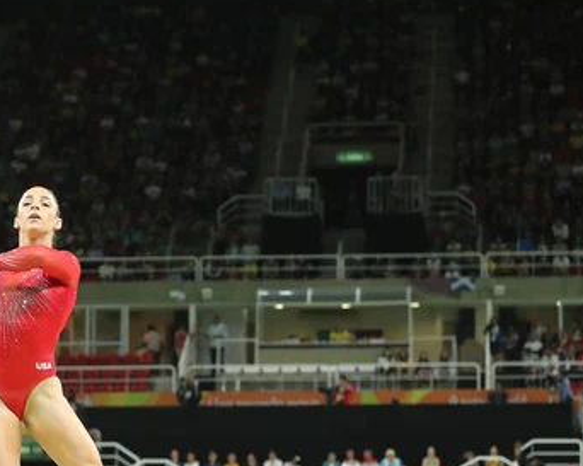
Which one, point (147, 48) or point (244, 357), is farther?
point (147, 48)

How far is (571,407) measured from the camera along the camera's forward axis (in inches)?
1284

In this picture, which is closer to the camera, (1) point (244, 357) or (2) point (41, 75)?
(1) point (244, 357)

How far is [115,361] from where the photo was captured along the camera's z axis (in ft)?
119

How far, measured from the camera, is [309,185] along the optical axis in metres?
40.3

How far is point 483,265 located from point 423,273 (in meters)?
1.35

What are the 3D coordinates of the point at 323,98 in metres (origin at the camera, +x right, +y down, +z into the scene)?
(0.75, -3.21, 43.95)

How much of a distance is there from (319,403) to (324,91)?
498 inches

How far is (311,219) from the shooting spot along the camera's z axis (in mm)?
38766

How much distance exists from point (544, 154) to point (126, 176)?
30.8ft

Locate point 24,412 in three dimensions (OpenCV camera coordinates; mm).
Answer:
(-1470, 987, 10062)

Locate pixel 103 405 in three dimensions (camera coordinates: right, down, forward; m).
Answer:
(-3.51, 3.21, 34.06)

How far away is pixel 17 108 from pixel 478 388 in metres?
15.6

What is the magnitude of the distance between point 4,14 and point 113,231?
10.5 meters

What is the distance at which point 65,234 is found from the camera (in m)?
39.7

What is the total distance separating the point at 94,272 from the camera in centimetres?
3931

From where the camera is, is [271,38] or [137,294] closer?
[137,294]

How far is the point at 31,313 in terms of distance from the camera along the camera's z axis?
398 inches

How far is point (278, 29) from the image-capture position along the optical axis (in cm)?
4683

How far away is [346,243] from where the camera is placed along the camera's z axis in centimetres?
4039

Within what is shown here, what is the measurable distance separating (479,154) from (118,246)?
8.31m
